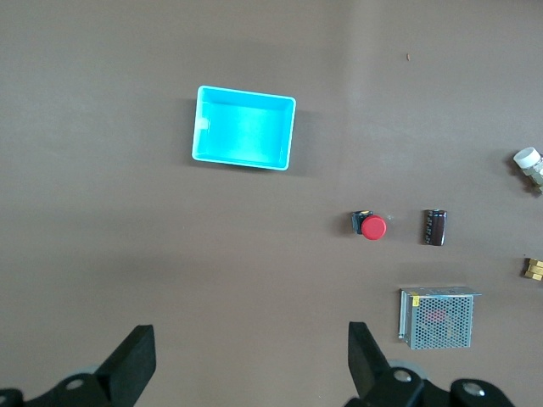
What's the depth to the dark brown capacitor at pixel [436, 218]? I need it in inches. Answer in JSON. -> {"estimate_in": 22.1}
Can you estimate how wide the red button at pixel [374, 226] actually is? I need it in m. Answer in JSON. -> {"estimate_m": 0.038}
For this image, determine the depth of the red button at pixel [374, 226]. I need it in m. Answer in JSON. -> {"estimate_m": 0.501}
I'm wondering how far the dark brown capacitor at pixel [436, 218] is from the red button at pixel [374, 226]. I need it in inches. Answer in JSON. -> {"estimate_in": 5.5}
